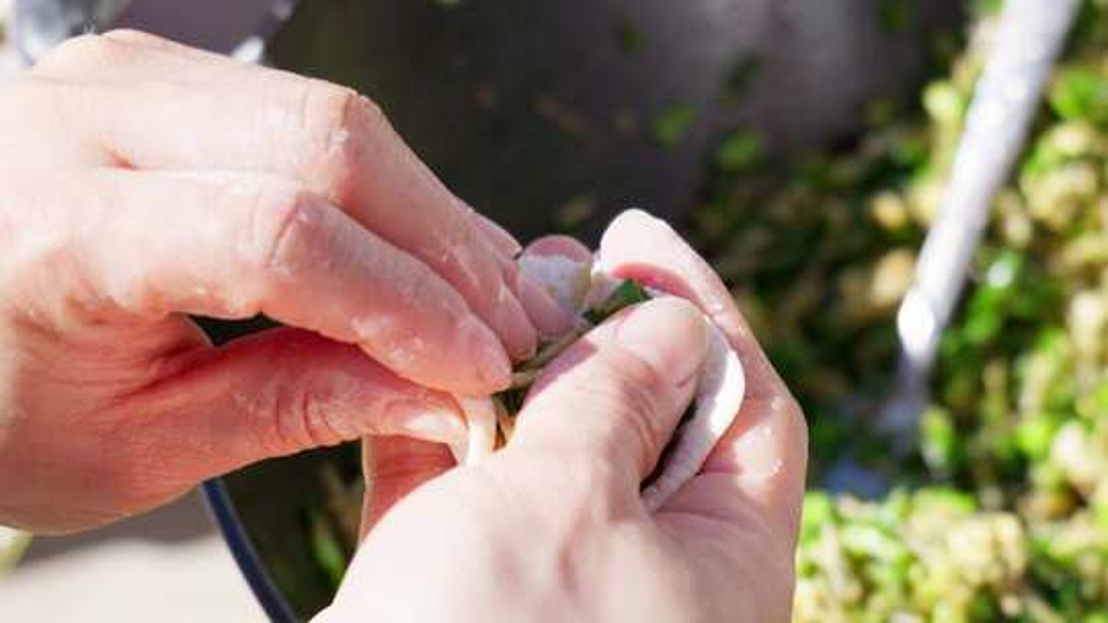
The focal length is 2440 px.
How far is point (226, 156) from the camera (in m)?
0.402
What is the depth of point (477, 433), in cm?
42.8
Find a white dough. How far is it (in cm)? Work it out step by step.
Position in the image: (708, 386)
Endpoints: (520, 267), (729, 425)
Apparent size = sqrt((729 - 520)^2 + (425 - 267)^2) = 262 px
Actual size ≈ 4.8 cm
Depth = focal length * actual size / apparent size = 2440 * 4.8 / 262 = 44.7 cm
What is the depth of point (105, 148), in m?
0.409
